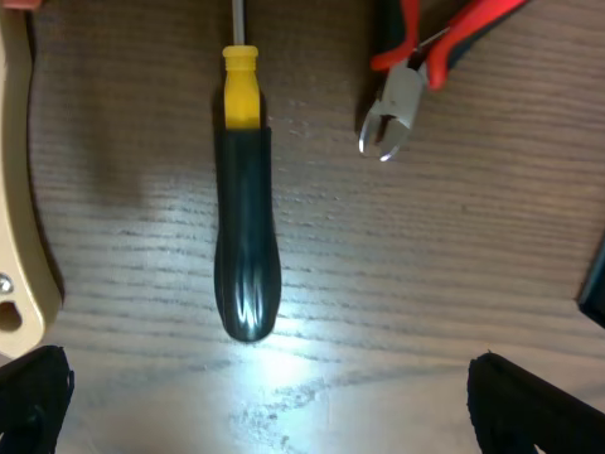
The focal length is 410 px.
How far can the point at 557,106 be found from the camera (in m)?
0.155

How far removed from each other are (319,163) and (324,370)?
0.295ft

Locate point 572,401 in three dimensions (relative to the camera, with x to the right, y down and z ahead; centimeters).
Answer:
(4.6, 3.0, 7.3)

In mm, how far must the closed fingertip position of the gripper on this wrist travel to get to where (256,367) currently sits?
82

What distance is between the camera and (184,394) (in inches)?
6.75

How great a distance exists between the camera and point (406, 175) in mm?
153

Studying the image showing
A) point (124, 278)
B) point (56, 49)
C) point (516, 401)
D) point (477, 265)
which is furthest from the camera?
point (477, 265)

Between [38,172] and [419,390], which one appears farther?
[419,390]

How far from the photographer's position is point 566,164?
6.39 inches

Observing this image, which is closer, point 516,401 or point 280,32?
point 516,401

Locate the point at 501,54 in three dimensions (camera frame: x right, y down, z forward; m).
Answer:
(0.068, -0.060, 0.146)

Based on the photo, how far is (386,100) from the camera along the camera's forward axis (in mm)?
133

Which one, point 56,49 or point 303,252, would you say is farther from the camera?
point 303,252

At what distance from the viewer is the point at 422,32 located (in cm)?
13.7

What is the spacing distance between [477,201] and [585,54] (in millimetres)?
62

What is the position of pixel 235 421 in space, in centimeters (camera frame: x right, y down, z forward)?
(-3.0, 8.7, 18.0)

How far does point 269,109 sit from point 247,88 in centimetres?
1.5

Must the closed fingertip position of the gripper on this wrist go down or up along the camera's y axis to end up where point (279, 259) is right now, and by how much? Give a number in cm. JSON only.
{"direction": "up", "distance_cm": 2.3}

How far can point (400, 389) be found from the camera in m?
0.188

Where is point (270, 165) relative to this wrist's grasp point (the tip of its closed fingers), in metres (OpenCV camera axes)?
(-0.003, -0.054, 0.042)

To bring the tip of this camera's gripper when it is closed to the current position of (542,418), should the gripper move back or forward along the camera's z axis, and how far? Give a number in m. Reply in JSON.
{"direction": "back", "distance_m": 0.022}

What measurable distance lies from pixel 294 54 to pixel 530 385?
0.111 meters

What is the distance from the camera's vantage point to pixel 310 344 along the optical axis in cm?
17.2

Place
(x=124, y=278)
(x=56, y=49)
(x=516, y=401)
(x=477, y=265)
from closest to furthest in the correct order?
(x=516, y=401) < (x=56, y=49) < (x=124, y=278) < (x=477, y=265)

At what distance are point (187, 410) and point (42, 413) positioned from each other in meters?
0.102

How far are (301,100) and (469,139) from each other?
0.208ft

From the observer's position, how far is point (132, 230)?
144mm
